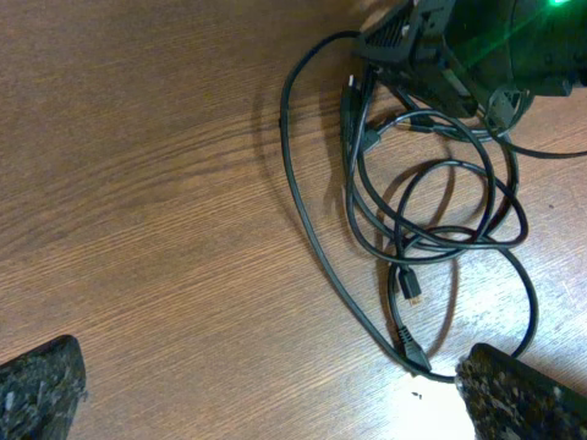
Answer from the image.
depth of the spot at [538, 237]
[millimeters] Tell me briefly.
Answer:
The depth of the spot at [538, 237] is 361 millimeters.
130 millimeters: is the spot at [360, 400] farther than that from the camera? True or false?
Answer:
True
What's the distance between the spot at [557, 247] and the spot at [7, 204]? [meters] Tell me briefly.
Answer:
The spot at [557, 247] and the spot at [7, 204] are 0.443 meters apart.
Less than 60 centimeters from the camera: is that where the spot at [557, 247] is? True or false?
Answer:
True
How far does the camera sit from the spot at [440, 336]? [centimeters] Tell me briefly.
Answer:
The camera is separated from the spot at [440, 336] by 32.3 centimeters.
